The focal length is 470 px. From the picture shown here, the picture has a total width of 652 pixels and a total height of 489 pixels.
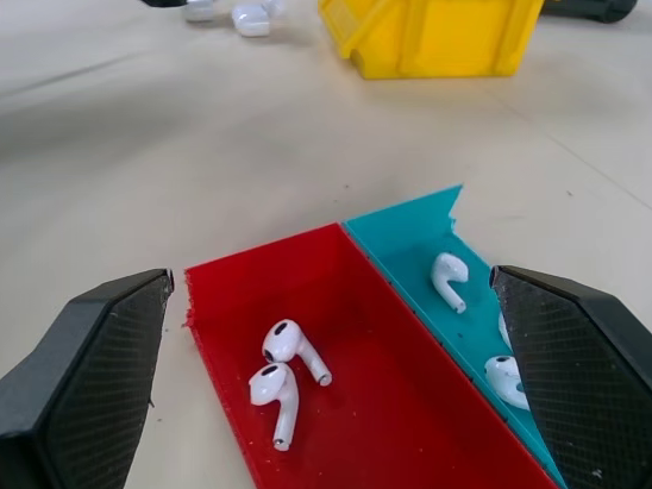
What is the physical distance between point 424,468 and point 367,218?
112 millimetres

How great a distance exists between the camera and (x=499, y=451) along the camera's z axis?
0.535 feet

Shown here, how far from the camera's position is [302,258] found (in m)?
0.221

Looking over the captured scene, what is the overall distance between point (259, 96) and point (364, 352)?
24.8cm

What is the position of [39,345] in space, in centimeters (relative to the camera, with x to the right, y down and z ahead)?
(-4.1, 1.4, 6.4)

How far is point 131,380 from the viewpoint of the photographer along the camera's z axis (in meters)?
0.077

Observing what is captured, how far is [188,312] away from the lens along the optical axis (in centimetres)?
20.6

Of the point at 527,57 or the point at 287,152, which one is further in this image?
the point at 527,57

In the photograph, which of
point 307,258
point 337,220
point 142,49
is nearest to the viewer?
point 307,258

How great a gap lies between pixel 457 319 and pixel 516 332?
0.133 m

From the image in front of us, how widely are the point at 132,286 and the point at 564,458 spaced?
8.0 cm

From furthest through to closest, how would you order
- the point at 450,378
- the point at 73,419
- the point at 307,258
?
the point at 307,258 → the point at 450,378 → the point at 73,419

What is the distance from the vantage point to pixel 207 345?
0.202 m

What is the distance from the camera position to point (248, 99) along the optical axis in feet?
1.221

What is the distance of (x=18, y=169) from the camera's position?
0.932 feet

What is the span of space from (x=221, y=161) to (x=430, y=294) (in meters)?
0.161

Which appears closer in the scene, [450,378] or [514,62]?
[450,378]

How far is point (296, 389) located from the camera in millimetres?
186

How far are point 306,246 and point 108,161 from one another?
0.533 feet

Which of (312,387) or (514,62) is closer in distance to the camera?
(312,387)

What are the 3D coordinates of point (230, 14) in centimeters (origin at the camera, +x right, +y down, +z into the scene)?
(-10.4, -24.9, 50.8)

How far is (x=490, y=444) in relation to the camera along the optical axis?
0.166m

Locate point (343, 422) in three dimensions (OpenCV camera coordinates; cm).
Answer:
(0.7, 7.0, 18.3)
